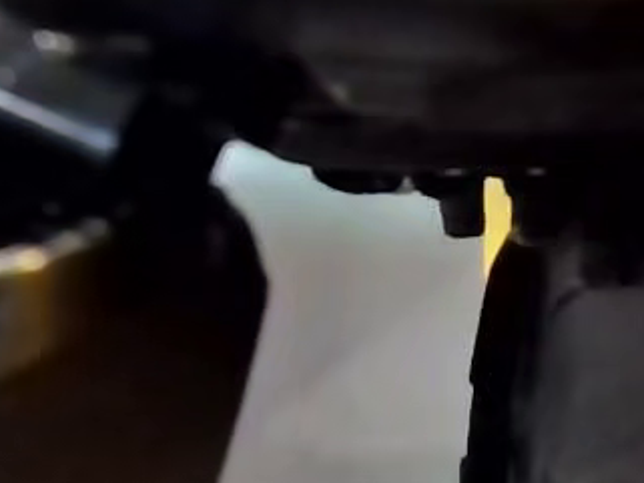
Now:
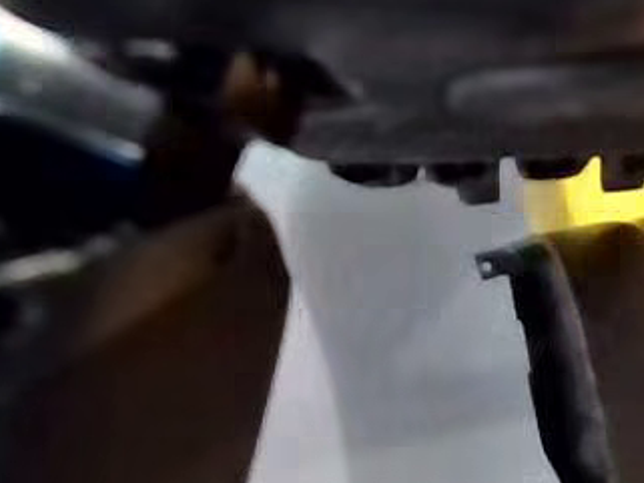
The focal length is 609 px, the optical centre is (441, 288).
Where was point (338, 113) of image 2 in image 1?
on the gripper
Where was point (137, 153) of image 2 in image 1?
moved
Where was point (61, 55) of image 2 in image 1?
moved
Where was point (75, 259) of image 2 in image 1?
on the gripper
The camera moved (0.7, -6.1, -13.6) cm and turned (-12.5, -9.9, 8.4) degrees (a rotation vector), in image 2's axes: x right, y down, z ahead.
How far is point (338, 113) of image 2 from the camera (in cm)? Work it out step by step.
Same point in image 1: it moves with the camera, so can't triangulate
Estimated depth ≈ 6.7 cm
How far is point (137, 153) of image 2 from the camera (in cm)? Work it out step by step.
Same point in image 1: it moved, so can't triangulate
Estimated depth ≈ 5.7 cm
